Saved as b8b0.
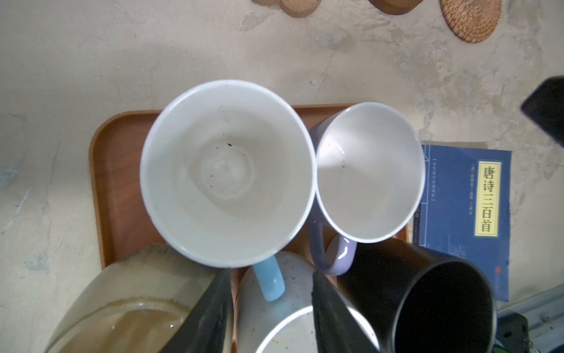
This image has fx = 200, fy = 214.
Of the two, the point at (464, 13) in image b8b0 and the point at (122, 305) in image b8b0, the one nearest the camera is the point at (122, 305) in image b8b0.
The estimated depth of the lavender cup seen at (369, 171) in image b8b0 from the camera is 17.7 cm.
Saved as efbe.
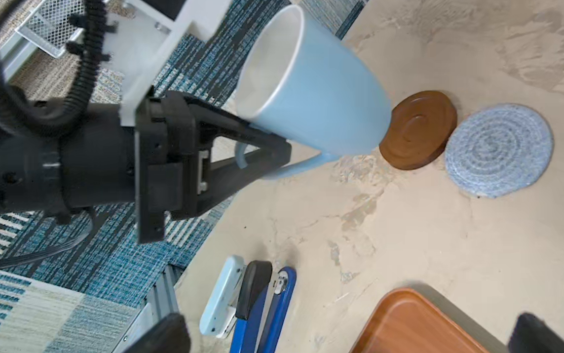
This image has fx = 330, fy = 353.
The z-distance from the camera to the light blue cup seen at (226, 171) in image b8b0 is 18.3 cm.
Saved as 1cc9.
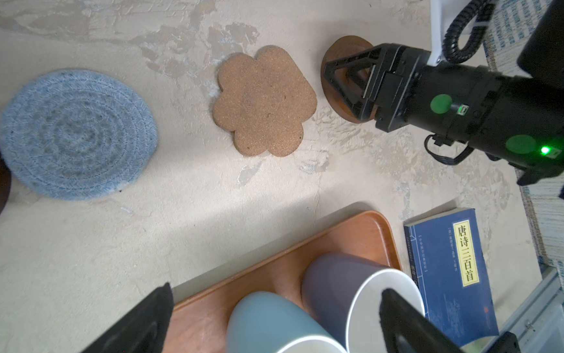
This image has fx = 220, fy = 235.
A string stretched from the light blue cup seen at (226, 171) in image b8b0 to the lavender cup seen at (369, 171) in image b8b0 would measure 12.9 cm.
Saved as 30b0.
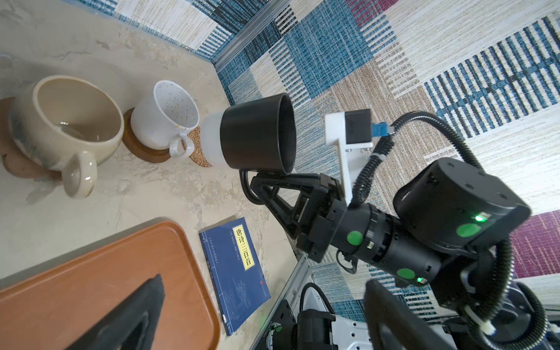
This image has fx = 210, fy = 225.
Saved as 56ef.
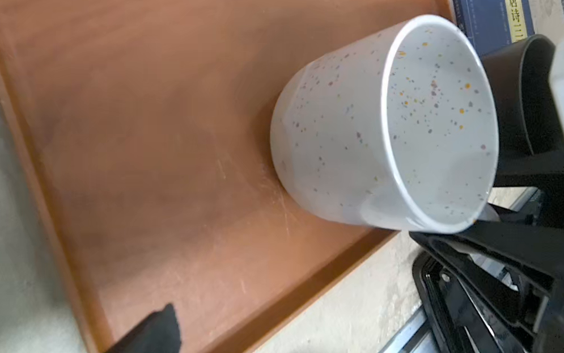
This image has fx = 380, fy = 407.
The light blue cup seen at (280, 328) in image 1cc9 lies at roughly 14.7 cm from the camera.
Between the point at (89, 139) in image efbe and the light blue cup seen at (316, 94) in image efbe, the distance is 12.7 cm.
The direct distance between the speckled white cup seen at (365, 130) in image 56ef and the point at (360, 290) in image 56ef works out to 14.4 cm.
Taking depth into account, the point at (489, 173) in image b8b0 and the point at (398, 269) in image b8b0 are 23.8 cm apart.
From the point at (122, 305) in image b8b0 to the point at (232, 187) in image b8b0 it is 10.5 cm.
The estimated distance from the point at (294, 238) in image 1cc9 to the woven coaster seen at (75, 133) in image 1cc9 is 22.7 cm.
